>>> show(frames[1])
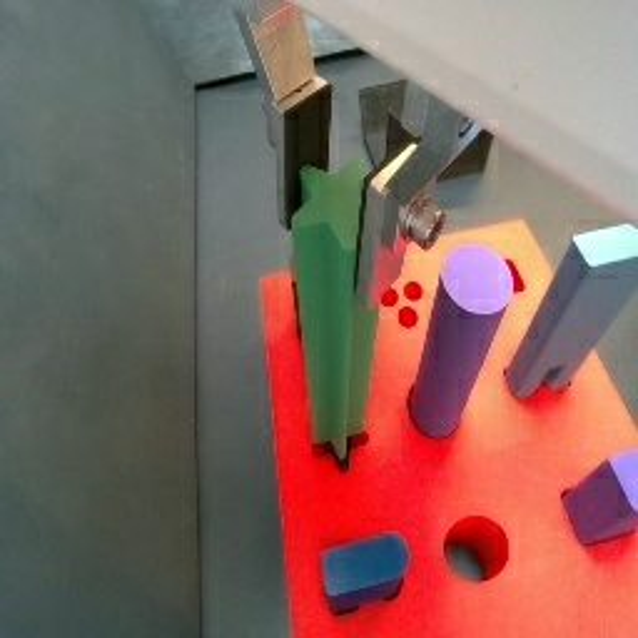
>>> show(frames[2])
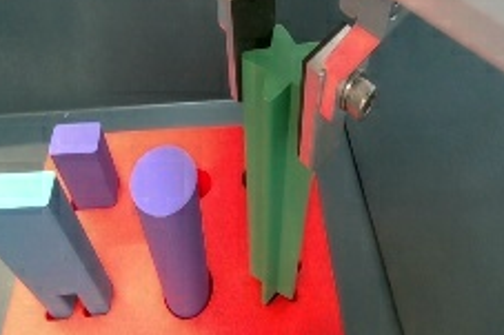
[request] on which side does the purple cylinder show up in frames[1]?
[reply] right
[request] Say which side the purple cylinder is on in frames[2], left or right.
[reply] left
